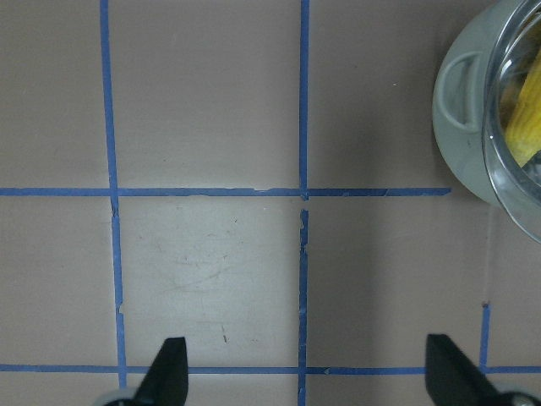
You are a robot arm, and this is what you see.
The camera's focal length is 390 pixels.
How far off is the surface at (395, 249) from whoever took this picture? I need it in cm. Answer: Roughly 50 centimeters
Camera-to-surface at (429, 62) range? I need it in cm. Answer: Roughly 47 centimeters
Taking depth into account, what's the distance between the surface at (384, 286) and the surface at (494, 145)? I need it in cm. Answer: Roughly 23 centimeters
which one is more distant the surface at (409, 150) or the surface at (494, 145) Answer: The surface at (409, 150)
